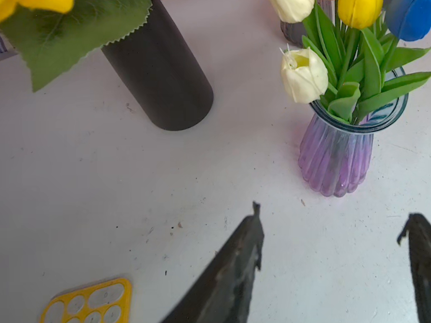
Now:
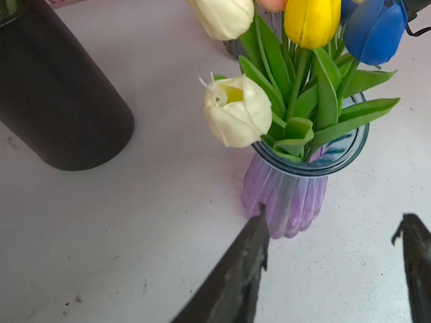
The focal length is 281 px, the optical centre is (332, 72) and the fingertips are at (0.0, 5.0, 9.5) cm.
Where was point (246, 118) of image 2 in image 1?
[310, 78]
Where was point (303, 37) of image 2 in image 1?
[352, 19]
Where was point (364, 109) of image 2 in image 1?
[403, 81]
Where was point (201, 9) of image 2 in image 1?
out of view
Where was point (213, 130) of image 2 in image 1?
[286, 88]
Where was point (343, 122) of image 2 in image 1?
[385, 92]
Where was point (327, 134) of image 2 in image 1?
[372, 103]
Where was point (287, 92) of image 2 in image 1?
[339, 66]
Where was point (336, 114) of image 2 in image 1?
[379, 85]
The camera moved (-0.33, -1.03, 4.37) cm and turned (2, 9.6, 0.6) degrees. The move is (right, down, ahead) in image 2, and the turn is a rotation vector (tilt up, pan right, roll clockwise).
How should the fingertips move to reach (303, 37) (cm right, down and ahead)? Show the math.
In image 1: (352, 19)
Lens distortion: small
Without the rotation = (352, 19) rotated by (-2, -9.6, -0.6) degrees = (304, 29)
Disparity in y = 29 - 37 = -8 px, too small to triangulate
Depth ≈ 16.4 cm
Right of the camera = (x - centre x) × depth / focal length = (303 - 332) × 16.4 / 281 = -1.7 cm
Down from the camera = (y - centre y) × depth / focal length = (37 - 72) × 16.4 / 281 = -2.0 cm
Offset = (right, down, depth) - fingertips = (-1.7, -2.0, 16.4) - (0.0, 5.0, 9.5) = (-1.7, -7.0, 6.9) cm
Between the fingers? no
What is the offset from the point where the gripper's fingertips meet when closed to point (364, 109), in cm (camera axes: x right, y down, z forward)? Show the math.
In image 1: (403, 81)
Lens distortion: small, but non-square pixels can throw off triangulation
Depth ≈ 21.2 cm
Right of the camera ≈ 2.4 cm
Down from the camera ≈ 2.6 cm
Offset = (right, down, depth) - fingertips = (2.4, 2.6, 21.2) - (0.0, 5.0, 9.5) = (2.4, -2.4, 11.7) cm
Between the fingers? no
